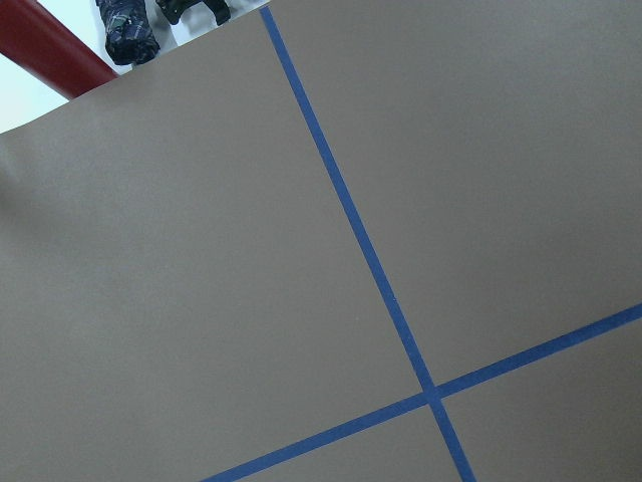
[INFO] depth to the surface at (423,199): 40.5 centimeters.
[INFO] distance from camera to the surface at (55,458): 42.0 centimeters.
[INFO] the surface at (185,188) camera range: 44.7 centimeters.
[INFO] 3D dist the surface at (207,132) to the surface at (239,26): 11.4 centimeters.
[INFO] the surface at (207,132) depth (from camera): 45.4 centimeters.
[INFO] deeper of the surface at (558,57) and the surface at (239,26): The surface at (239,26).
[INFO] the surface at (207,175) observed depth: 44.5 centimeters.
